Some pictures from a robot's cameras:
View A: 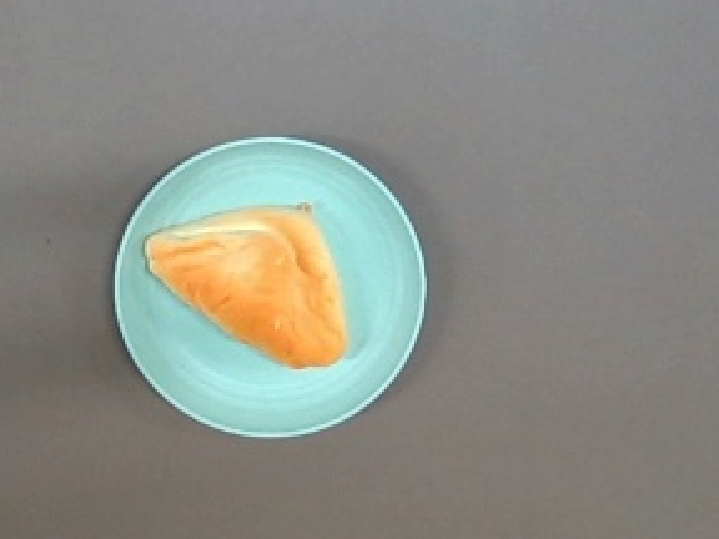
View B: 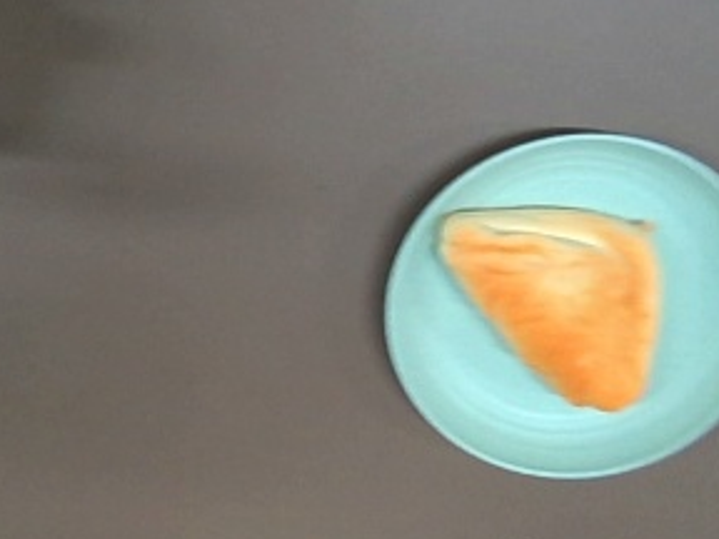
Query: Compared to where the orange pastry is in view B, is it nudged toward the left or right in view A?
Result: Left.
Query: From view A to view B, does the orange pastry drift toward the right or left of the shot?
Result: Right.
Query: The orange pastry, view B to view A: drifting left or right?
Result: Left.
